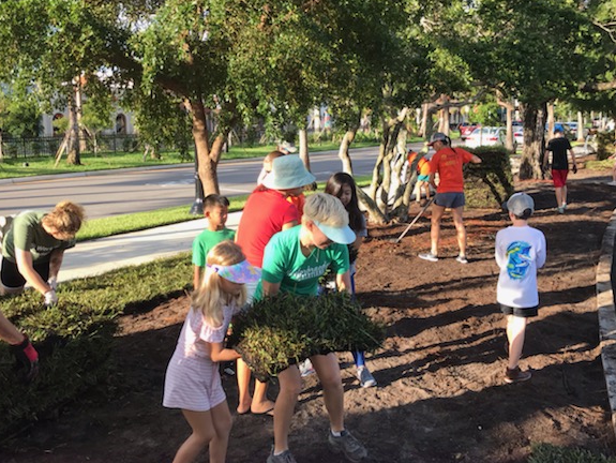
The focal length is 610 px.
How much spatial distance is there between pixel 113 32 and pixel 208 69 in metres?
0.98

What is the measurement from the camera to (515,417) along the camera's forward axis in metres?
4.12

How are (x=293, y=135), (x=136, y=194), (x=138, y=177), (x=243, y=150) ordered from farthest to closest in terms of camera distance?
(x=243, y=150) > (x=138, y=177) > (x=136, y=194) > (x=293, y=135)

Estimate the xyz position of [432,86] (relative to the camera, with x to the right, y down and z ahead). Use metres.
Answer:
(1.76, -2.06, 8.65)

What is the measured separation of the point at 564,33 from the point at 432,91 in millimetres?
3206

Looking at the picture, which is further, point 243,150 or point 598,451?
point 243,150

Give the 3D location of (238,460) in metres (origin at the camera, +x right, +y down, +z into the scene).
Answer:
(-0.41, 1.36, 3.61)

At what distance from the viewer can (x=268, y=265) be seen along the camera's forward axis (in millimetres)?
3488

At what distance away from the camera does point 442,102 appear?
456 inches

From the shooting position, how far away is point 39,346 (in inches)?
153

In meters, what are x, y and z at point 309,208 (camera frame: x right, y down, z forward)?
(0.00, -0.12, 3.26)

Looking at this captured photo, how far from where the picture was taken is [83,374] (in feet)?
13.8

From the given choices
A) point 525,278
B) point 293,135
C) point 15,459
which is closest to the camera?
point 15,459

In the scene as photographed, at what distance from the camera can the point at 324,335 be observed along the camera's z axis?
319 cm

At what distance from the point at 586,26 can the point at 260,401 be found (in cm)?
978

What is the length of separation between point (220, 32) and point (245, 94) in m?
0.62

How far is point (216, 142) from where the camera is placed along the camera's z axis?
25.2 feet

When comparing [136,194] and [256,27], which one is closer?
[256,27]

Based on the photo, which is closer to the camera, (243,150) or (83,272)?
(83,272)

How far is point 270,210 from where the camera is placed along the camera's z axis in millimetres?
4088

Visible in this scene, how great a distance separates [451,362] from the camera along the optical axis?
5072 mm

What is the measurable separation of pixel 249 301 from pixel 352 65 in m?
3.67

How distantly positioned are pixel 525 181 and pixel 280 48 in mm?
15460
